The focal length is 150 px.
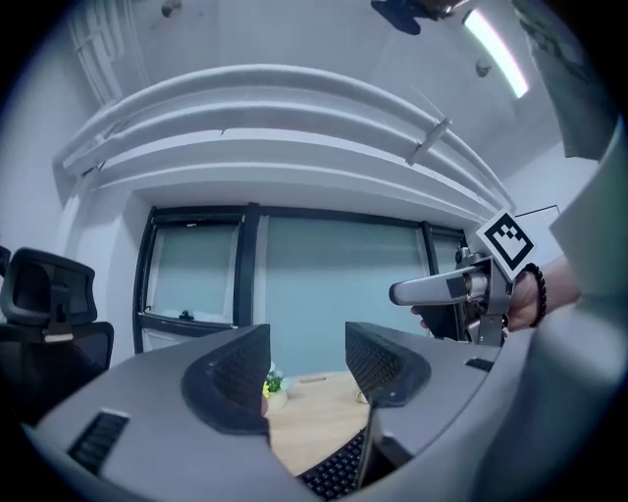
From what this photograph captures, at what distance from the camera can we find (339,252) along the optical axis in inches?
45.40

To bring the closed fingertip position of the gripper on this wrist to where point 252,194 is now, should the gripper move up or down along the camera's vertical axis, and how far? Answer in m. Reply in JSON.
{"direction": "up", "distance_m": 0.440}

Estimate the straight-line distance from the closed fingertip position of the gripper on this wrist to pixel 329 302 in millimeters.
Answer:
991

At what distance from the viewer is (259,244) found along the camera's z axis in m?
1.045

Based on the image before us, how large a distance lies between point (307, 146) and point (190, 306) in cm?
135.4

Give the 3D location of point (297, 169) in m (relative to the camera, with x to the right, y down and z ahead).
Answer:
(-0.092, -0.533, 0.879)

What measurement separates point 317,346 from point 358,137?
1384 mm

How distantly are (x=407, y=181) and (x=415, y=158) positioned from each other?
268 mm

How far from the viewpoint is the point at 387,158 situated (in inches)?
34.58

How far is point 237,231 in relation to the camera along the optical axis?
1.015 metres

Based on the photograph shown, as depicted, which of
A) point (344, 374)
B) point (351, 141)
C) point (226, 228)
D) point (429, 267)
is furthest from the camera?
point (429, 267)

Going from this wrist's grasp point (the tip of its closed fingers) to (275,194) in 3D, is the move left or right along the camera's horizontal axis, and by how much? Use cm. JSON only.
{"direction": "left", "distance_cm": 25.7}

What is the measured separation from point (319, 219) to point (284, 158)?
0.531 metres

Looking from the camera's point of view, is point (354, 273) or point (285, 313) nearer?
point (285, 313)

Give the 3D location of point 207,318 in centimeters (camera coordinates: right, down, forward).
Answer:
(-73.3, 47.2, 85.6)

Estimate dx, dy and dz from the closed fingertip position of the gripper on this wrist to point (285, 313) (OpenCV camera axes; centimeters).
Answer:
(-19.5, 37.9, 86.0)

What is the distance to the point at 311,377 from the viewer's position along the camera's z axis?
570mm

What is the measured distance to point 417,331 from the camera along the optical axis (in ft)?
3.594

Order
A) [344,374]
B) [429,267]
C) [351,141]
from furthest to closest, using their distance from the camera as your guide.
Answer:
[429,267], [351,141], [344,374]

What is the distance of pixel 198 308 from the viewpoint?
0.860 m

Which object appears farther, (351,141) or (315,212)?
(315,212)

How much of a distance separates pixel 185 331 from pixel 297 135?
1459 mm

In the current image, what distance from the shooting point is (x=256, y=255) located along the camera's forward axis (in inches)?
40.25

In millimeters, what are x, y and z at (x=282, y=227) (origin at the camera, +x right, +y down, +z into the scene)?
(-232, -181, 1122)

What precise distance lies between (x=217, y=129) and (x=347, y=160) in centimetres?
82.5

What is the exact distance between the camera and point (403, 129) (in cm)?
66.9
